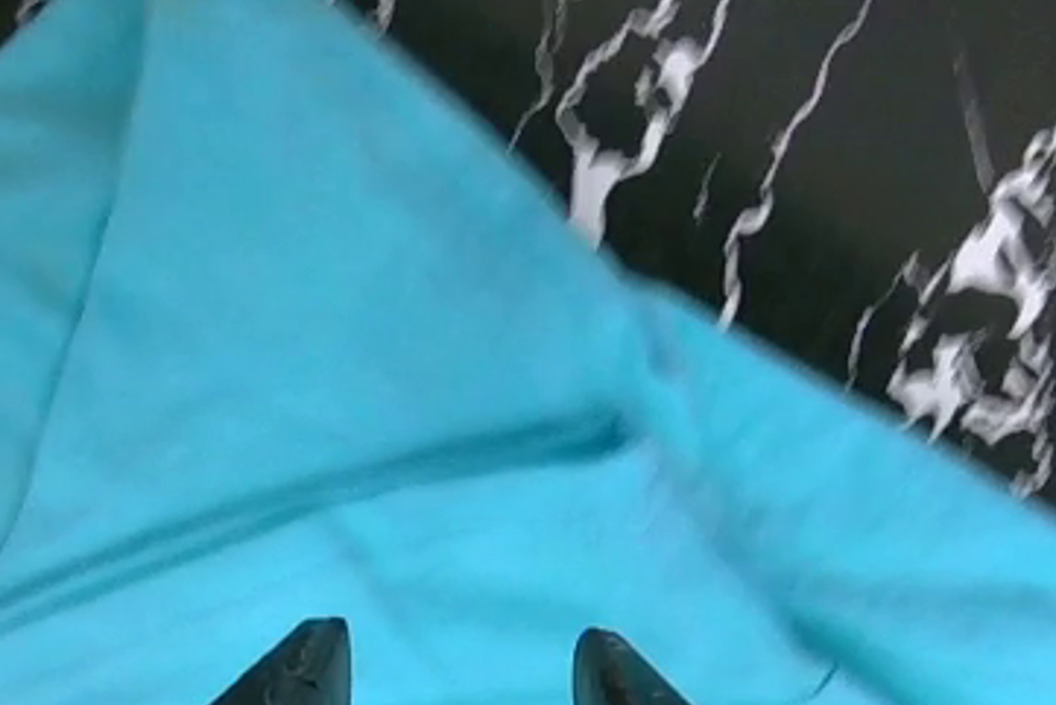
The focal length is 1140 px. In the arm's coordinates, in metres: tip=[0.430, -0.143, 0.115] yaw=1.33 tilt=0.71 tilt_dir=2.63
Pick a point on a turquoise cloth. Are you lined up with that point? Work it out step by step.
Turquoise cloth: at (200, 343)
Spot straight below the gripper: (365, 522)
Error right in the picture: about -0.033 m
Error up in the picture: about 0.037 m
Picture right, in the arm's axes = (cos(yaw), sin(yaw)) = (cos(1.33), sin(1.33)) = (0.238, 0.971)
Picture up, in the arm's axes = (-sin(yaw), cos(yaw)) = (-0.971, 0.238)
Move = error right * picture right + error up * picture up = -0.033 * (0.238, 0.971) + 0.037 * (-0.971, 0.238) = (-0.044, -0.023) m
Goal = tip + move = (0.430, -0.143) + (-0.044, -0.023) = (0.386, -0.166) m
Length of the move = sqrt((-0.044)^2 + (-0.023)^2) = 0.050 m
Lined up (within 0.02 m)? 0.050 >= 0.02, so no
